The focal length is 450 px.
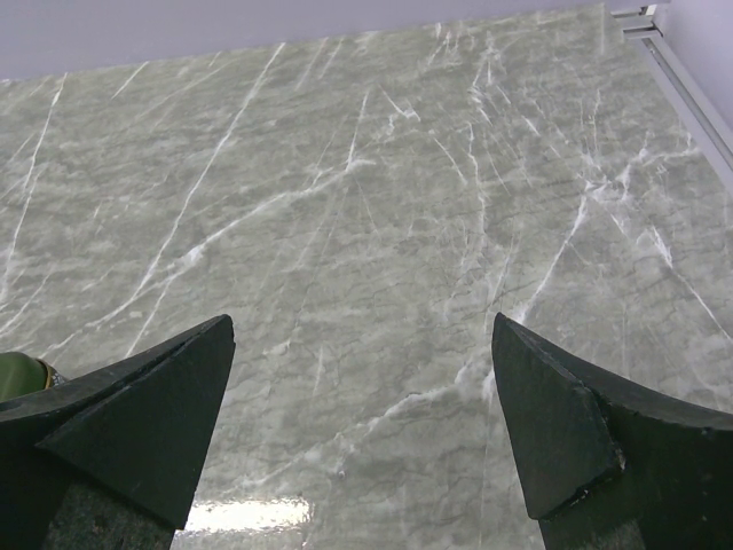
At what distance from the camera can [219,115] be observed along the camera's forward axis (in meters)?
0.408

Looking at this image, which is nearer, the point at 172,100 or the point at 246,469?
the point at 246,469

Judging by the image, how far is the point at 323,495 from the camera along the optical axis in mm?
221

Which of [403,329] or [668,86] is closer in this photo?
[403,329]

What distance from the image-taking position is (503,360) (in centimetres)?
13.5

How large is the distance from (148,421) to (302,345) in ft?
0.572

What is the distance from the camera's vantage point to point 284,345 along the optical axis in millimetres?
270

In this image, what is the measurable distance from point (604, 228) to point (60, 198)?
419 mm

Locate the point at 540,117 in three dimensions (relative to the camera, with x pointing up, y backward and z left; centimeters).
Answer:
(12.4, -35.9, -13.2)

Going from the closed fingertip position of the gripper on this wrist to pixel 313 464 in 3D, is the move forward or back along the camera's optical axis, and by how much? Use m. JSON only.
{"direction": "forward", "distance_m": 0.081}

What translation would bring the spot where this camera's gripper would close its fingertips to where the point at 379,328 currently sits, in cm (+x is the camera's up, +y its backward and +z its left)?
(-1.5, -12.0, -0.8)

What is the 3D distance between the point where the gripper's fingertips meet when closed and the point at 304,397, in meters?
0.119

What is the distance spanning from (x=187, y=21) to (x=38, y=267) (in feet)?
0.930

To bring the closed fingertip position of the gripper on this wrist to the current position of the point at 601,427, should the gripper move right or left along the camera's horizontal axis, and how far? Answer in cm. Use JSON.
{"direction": "right", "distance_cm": 4.4}

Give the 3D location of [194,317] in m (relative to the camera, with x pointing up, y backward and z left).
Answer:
(-0.029, -0.289, 0.117)

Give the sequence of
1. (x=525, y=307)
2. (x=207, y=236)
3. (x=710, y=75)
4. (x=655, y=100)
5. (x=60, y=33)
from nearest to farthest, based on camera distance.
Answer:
(x=525, y=307), (x=207, y=236), (x=655, y=100), (x=710, y=75), (x=60, y=33)

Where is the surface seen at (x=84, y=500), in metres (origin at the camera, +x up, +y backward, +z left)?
(-0.038, -0.075, 0.049)

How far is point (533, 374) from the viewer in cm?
10.9

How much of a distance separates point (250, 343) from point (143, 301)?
0.285 ft

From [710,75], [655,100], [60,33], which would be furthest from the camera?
[60,33]

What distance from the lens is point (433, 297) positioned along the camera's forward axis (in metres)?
0.278

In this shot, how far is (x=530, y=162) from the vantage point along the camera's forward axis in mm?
333

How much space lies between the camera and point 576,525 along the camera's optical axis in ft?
0.279

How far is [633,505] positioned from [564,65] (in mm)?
412

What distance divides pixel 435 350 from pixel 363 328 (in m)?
0.045

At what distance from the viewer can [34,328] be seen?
0.298 metres

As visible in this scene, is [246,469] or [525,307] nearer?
[246,469]
